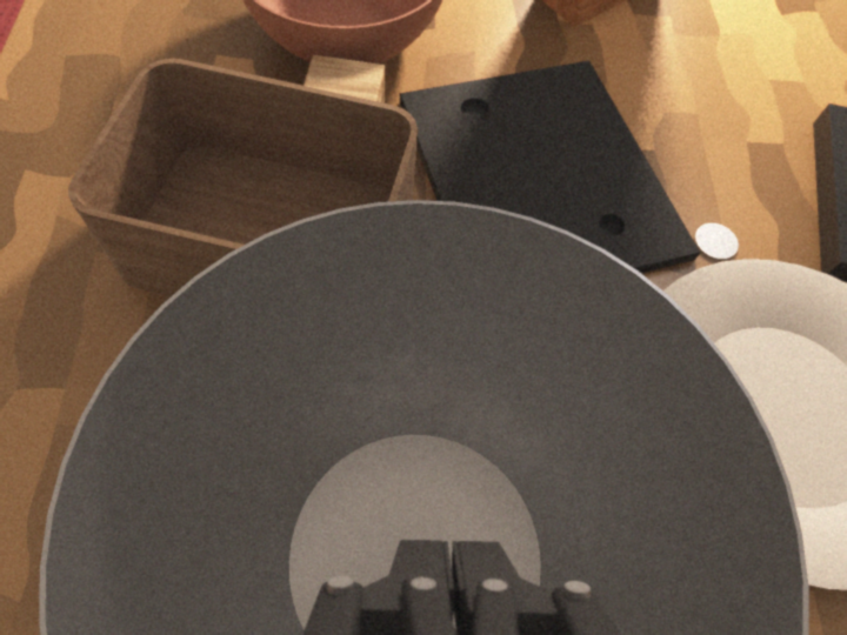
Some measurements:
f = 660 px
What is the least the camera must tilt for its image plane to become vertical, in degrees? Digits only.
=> 62
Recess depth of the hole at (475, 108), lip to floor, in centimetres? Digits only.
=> 0.5
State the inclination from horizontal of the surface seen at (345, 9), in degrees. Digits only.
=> 0
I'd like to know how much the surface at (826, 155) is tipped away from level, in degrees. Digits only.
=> 89
